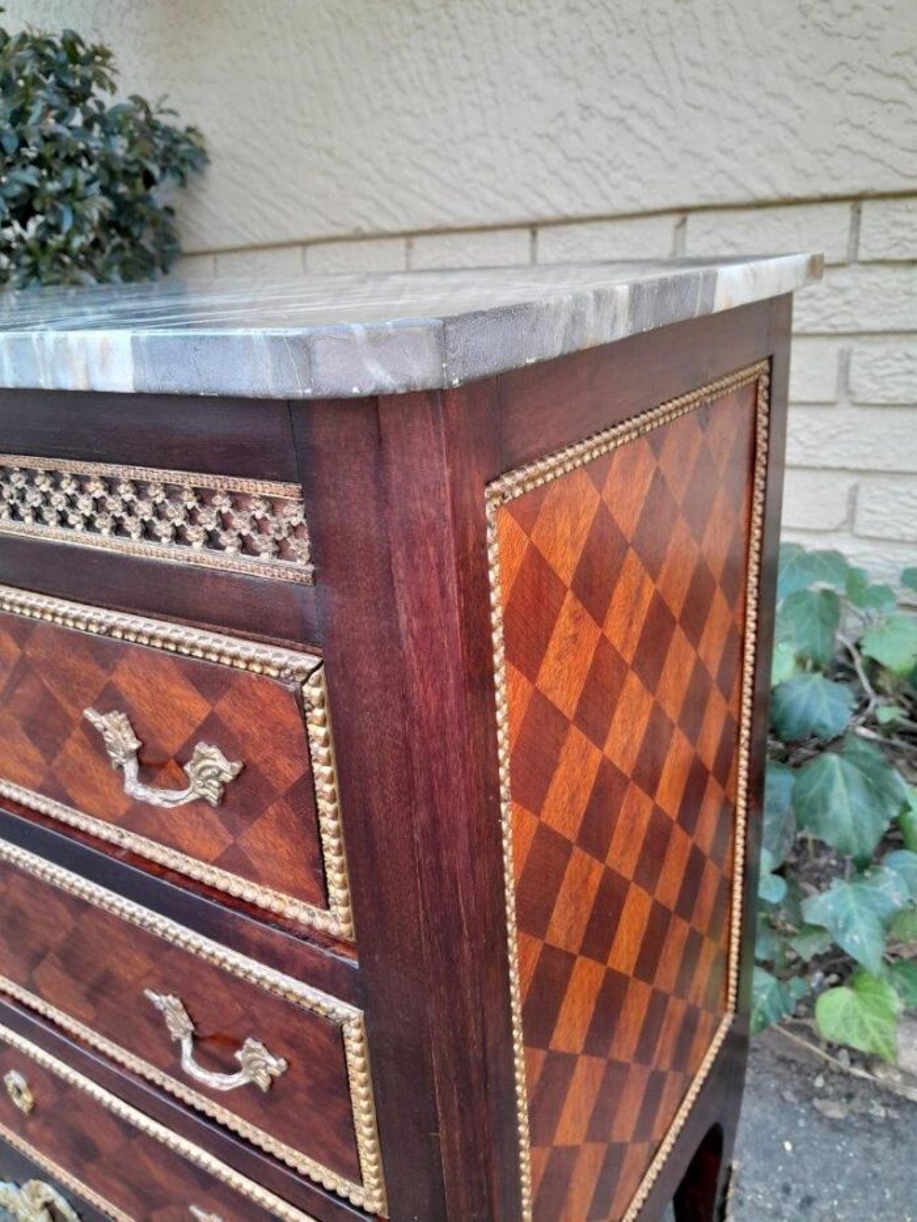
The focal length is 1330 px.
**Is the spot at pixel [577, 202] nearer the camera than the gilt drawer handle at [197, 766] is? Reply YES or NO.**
NO

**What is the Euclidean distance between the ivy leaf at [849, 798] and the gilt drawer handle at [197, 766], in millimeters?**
815 mm

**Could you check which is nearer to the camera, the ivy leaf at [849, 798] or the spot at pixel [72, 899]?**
the spot at pixel [72, 899]

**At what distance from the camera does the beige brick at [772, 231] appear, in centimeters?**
159.0 cm

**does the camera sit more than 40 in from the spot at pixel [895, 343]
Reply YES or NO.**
YES

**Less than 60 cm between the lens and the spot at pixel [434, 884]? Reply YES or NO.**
NO

